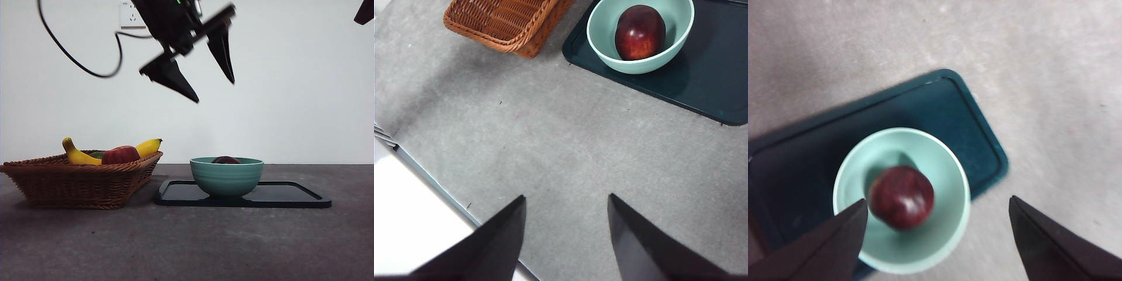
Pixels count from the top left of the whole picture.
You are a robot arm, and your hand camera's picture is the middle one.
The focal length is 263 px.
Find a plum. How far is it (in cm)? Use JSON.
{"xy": [640, 32], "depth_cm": 29.7}
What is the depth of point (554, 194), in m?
0.326
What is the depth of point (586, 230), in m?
0.298
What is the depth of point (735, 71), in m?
0.301
